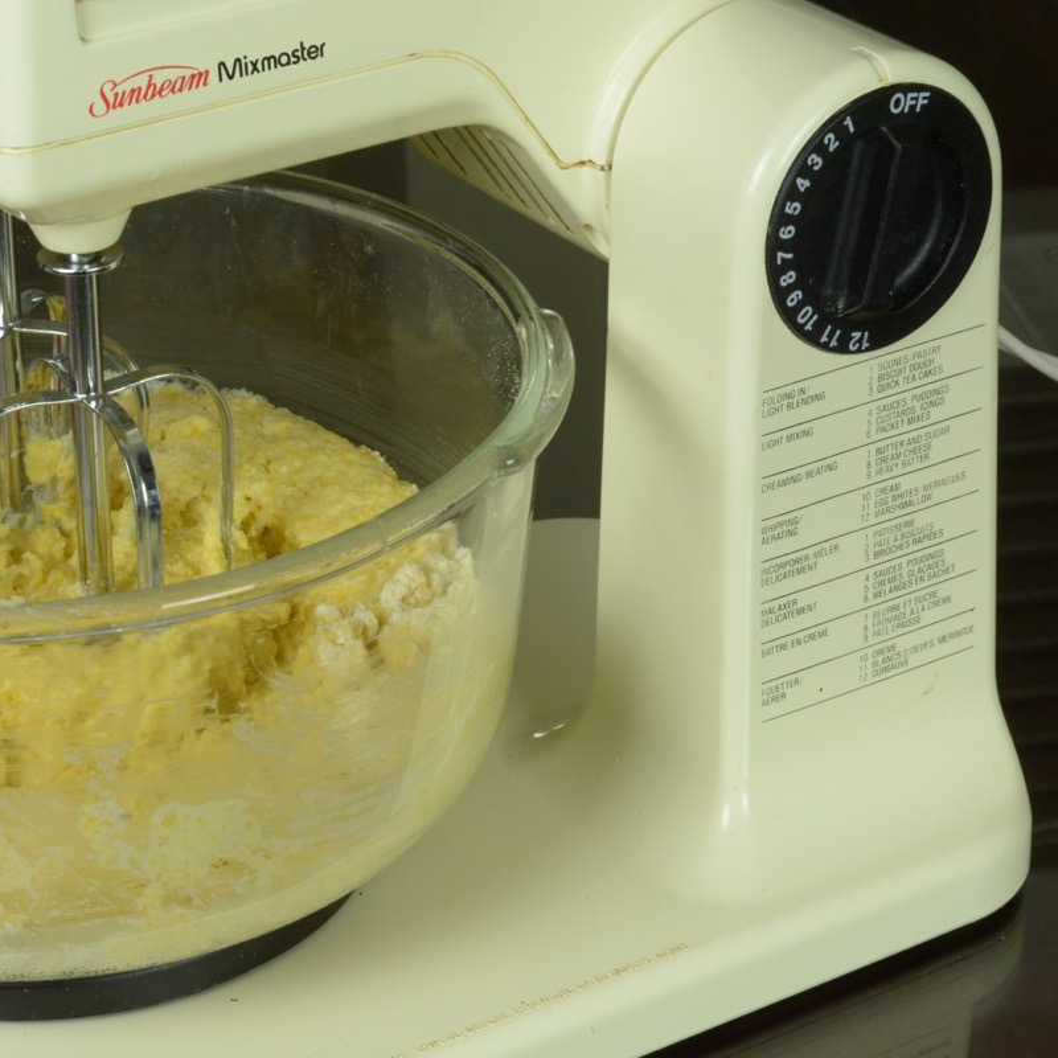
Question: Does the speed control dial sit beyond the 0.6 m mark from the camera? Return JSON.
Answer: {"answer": true}

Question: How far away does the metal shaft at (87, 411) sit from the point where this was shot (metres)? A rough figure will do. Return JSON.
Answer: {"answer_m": 0.72}

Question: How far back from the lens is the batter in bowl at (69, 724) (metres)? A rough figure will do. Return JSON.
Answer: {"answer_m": 0.69}

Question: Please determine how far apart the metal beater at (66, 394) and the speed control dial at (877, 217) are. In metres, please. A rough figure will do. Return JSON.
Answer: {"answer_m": 0.20}

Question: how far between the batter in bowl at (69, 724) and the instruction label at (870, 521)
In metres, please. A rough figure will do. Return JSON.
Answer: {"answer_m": 0.22}

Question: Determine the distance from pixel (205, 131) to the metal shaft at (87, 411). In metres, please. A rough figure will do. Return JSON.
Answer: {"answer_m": 0.09}

